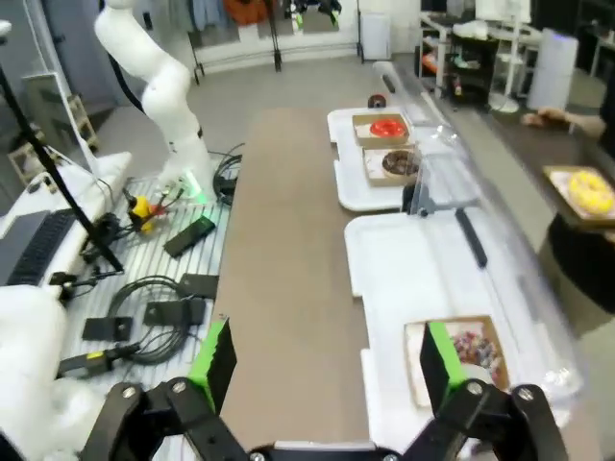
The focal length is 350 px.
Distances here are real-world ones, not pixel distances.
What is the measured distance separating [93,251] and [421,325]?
91.1cm

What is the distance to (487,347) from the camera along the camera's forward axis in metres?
0.439

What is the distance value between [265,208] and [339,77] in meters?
3.147

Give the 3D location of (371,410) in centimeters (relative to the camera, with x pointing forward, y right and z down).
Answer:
(42.2, 8.4, 23.0)

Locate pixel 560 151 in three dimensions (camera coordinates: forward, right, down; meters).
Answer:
(0.548, 0.500, -0.172)

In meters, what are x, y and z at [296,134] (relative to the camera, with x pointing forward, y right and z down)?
(0.970, -0.033, -0.295)

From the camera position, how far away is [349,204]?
70.2 centimetres

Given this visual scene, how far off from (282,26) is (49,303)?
4.200 meters

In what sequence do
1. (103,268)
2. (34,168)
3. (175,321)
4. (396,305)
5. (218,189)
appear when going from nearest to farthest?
(396,305) < (175,321) < (103,268) < (218,189) < (34,168)

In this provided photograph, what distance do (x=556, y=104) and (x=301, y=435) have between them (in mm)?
3435

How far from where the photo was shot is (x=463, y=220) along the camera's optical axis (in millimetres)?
401

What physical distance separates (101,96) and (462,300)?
15.799ft

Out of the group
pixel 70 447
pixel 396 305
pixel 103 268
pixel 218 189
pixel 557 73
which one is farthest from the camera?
pixel 557 73

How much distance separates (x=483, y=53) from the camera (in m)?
2.592

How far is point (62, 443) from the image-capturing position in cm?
30.4

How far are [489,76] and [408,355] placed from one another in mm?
3208

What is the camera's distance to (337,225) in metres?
0.700

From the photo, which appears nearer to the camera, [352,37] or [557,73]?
[557,73]

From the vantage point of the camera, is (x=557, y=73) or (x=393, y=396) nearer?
(x=393, y=396)

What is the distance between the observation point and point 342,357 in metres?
0.504

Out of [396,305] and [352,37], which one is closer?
[396,305]

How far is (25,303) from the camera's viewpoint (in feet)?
1.050

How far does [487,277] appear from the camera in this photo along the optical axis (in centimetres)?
55.7
